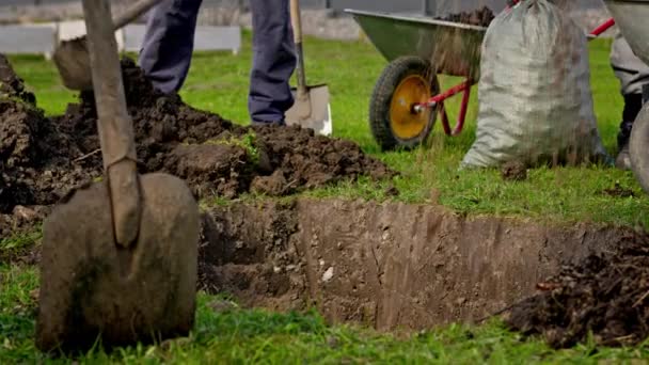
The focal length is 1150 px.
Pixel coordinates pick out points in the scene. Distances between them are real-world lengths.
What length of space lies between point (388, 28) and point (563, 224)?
2858 mm

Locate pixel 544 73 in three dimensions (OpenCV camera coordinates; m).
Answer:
(1.16, -0.58, 6.06)

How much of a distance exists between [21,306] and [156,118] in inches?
93.1

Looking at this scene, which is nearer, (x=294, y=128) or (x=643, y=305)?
(x=643, y=305)

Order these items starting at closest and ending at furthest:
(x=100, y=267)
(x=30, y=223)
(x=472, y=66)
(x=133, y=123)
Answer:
(x=100, y=267) → (x=30, y=223) → (x=133, y=123) → (x=472, y=66)

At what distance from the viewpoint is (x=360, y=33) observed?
18000 millimetres

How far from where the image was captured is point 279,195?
5.24m

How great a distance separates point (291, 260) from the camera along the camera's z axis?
16.7ft

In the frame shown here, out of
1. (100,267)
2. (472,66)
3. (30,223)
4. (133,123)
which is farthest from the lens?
(472,66)

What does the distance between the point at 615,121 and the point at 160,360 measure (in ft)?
21.3

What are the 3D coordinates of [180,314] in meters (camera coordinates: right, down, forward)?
(-0.38, 0.35, 3.06)

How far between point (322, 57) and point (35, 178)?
1093 cm

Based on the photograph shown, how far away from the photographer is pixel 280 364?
2.90 m

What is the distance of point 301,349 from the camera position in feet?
9.90

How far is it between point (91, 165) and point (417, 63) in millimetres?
2478

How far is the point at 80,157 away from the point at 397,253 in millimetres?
1600

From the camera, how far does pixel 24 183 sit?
16.3 feet

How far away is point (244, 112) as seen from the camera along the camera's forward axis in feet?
31.7

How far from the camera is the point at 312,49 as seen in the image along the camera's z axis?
16844 millimetres

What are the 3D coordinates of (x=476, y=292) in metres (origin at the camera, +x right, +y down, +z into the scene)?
(0.63, 0.46, 4.77)

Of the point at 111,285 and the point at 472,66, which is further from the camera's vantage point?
the point at 472,66

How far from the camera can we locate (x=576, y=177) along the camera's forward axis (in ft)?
19.0

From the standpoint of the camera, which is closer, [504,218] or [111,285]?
[111,285]
